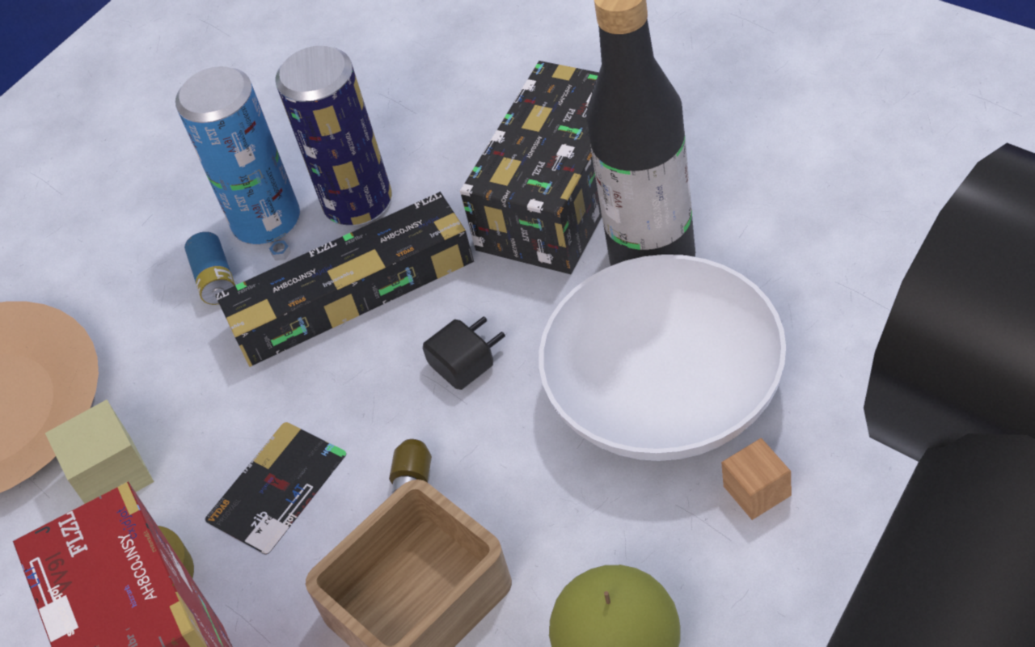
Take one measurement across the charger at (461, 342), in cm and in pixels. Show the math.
Real size ~ 4.0 cm
Edge pixels: (447, 324), (484, 371)
Apparent size = sqrt((484 - 447)**2 + (371 - 324)**2) = 60 px
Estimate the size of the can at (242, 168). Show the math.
Real size ~ 13.8 cm
Edge pixels: (203, 69), (272, 242)
Apparent size = sqrt((272 - 203)**2 + (242 - 69)**2) = 186 px
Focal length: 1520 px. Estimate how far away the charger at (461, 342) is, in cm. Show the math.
Depth = focal length * real size / apparent size = 1520 * 4.0 / 60 = 101.3 cm
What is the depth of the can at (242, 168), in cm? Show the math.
Depth = focal length * real size / apparent size = 1520 * 13.8 / 186 = 112.8 cm
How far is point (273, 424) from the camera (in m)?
1.013
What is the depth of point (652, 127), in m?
0.924
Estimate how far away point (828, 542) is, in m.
0.897
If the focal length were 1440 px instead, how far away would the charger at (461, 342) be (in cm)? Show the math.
Depth = focal length * real size / apparent size = 1440 * 4.0 / 60 = 96.0 cm
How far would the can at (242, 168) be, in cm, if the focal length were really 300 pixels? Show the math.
Depth = focal length * real size / apparent size = 300 * 13.8 / 186 = 22.3 cm
